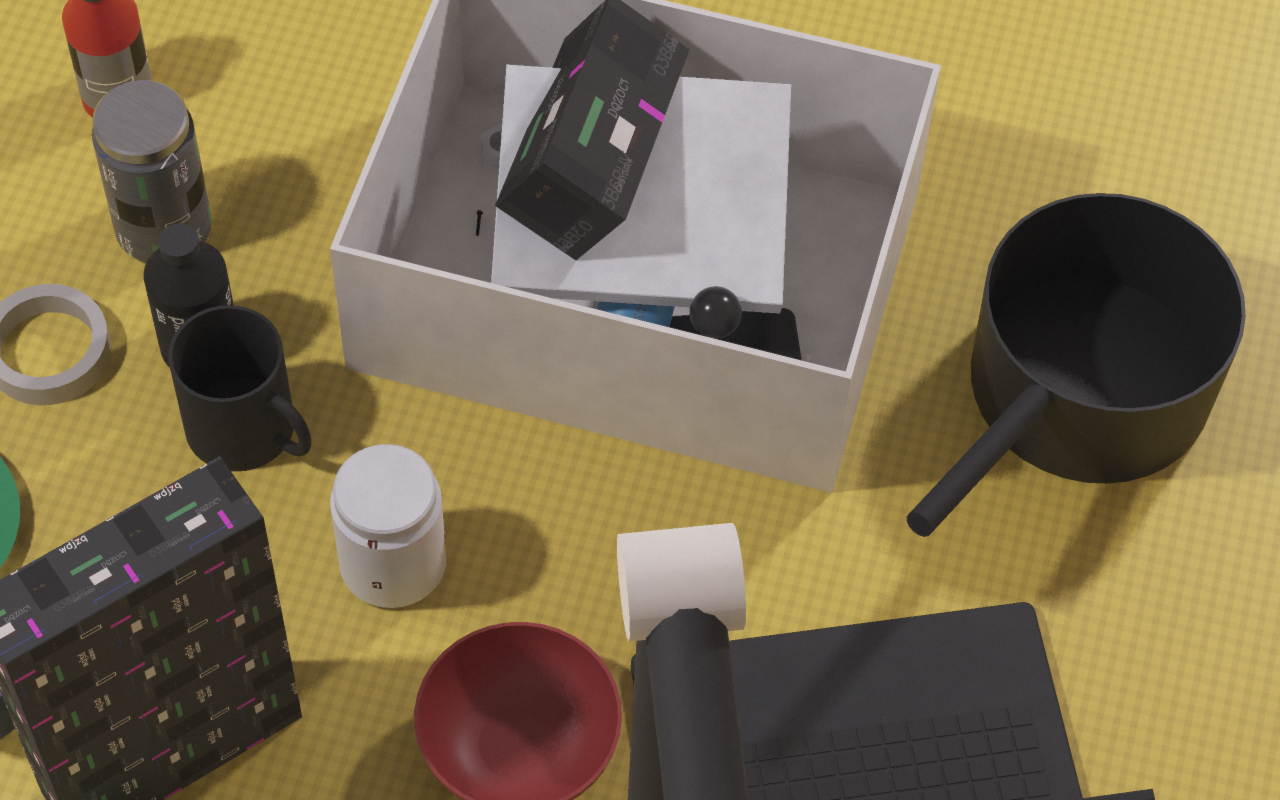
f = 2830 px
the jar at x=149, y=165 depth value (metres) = 2.2
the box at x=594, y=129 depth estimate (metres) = 2.1
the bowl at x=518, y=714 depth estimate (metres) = 2.1
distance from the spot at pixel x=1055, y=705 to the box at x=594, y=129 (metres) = 0.6
